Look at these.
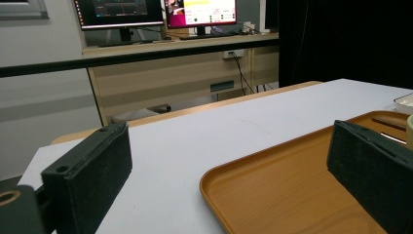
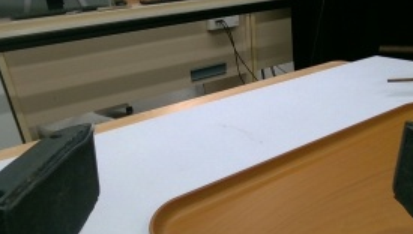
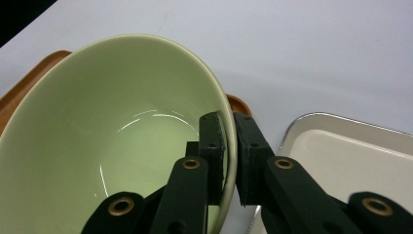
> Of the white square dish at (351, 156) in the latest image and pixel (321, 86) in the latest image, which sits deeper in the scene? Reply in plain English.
The farther one is pixel (321, 86) in the latest image.
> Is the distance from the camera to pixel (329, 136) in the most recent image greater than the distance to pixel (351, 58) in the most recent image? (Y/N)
N
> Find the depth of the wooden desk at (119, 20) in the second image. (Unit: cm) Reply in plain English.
Depth: 117.1 cm.
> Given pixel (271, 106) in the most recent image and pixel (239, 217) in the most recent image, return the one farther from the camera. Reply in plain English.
pixel (271, 106) in the most recent image
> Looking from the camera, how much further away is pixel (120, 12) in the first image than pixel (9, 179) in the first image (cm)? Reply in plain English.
Looks like 32.0 cm.
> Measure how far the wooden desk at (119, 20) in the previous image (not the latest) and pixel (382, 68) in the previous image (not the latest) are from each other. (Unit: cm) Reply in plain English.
Around 89.4 cm, point to point.
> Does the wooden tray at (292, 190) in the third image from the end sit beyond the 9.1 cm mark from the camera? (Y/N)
Y
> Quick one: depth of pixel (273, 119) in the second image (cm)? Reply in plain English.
About 44.0 cm.
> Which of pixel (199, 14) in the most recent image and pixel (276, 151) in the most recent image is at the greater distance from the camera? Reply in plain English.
Pixel (199, 14) in the most recent image is the farther one.
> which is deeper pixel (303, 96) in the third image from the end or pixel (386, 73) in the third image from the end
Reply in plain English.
The more distant is pixel (386, 73) in the third image from the end.
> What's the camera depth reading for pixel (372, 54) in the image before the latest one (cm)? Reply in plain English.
It's 140.6 cm away.
